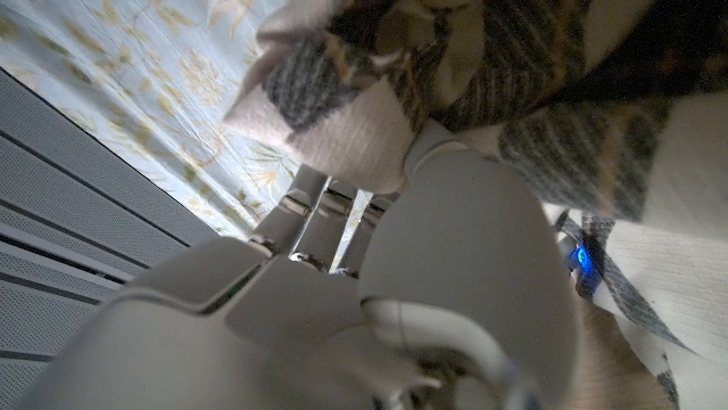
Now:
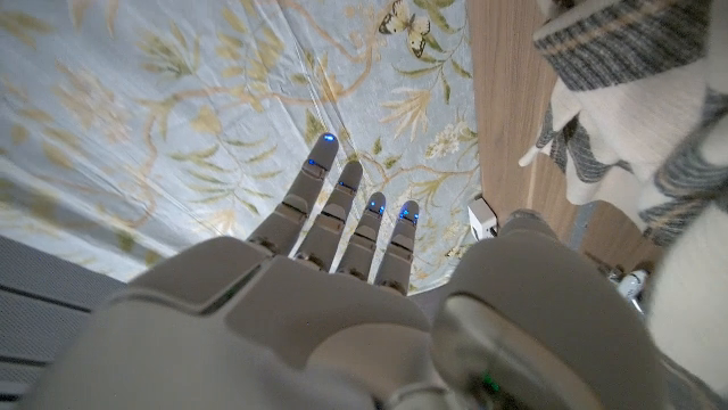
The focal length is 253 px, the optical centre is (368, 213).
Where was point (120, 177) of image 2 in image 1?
[202, 128]
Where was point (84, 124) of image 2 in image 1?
[191, 88]
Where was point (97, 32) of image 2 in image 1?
[221, 33]
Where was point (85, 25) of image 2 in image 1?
[215, 27]
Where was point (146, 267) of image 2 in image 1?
[199, 197]
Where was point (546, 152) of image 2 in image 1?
hidden
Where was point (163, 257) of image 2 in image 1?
[213, 192]
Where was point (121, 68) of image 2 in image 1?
[229, 59]
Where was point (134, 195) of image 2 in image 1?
[208, 143]
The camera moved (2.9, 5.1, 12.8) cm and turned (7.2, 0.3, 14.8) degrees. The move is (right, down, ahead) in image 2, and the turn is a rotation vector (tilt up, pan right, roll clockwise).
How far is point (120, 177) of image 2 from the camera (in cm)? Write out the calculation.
Same point in image 1: (202, 128)
Lens distortion: small
Corrected for the turn = (202, 128) rotated by (-7.2, -0.3, -14.8) degrees = (192, 205)
Parallax in x = 192 - 120 = 72 px
Pixels from centre = 192 - 368 = -176 px
Depth = (focal length * move right - pixels from centre * move ahead) / parallax = (253 * 2.9 - (-176) * 12.8) / 72 = (733.7 - (-2252.8)) / 72 = 2986.5 / 72 = 41.5 cm
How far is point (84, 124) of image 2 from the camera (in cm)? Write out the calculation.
Same point in image 1: (191, 88)
Lens distortion: small, but non-square pixels can throw off triangulation
Estimated depth ~ 34.9 cm
